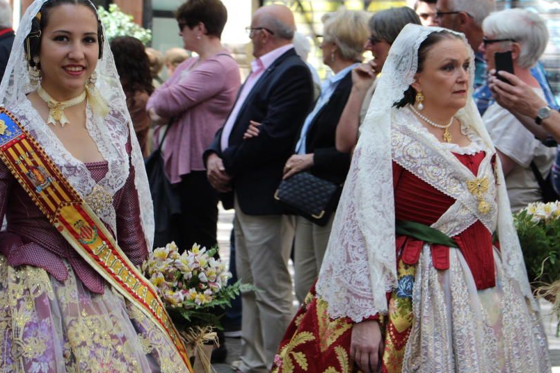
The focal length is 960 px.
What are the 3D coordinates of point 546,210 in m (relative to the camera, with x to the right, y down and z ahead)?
(1.16, 0.10, 4.18)

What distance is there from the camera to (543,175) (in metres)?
4.93

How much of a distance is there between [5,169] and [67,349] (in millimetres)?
627

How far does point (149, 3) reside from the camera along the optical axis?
18.1 meters

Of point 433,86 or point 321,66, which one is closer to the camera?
point 433,86

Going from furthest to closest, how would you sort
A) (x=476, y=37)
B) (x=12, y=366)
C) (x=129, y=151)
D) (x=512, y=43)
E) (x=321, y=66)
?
(x=321, y=66) > (x=476, y=37) > (x=512, y=43) > (x=129, y=151) > (x=12, y=366)

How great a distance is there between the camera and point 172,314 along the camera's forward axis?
3.60 metres

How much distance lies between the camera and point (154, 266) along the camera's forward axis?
11.9ft

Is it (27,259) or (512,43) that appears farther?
(512,43)

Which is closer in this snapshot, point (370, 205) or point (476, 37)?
point (370, 205)

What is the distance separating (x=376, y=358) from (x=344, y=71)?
2.36 m

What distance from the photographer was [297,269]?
5966mm

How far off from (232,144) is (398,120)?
2248 mm

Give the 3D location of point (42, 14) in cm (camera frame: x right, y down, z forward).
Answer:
(-82, -60, 333)

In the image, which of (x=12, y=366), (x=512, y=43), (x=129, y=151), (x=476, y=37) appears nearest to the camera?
(x=12, y=366)

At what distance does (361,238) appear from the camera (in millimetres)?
3736

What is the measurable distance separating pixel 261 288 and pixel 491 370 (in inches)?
95.8

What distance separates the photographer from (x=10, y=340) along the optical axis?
3.07 metres

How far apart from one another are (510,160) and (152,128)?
377cm

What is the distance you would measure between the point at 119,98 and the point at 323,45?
2459 mm

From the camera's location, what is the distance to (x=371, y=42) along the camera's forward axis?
532 centimetres

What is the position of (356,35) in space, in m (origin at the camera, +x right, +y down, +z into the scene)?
(0.46, -0.91, 5.74)

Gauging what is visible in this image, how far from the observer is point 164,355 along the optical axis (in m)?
3.26
